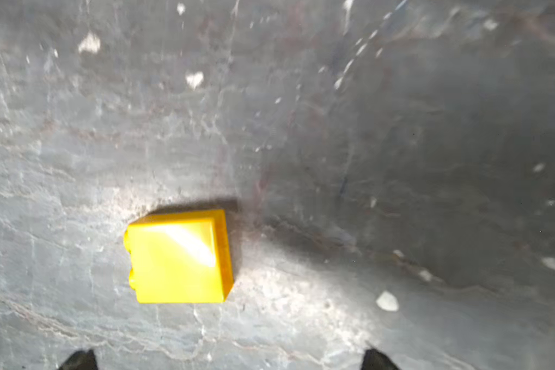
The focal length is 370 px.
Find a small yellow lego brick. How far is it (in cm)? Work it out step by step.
Position in the image: (177, 245)
Endpoints: (131, 262), (229, 255)
Size in the image = √((229 − 131)² + (262 − 255)²) = 98 px
Real size ≈ 4.0 cm
Depth = focal length × real size / size in the image = 370 × 4.0 / 98 = 15.1 cm
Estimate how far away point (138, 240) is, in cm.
14.9
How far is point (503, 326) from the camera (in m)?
0.133
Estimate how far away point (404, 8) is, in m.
0.131
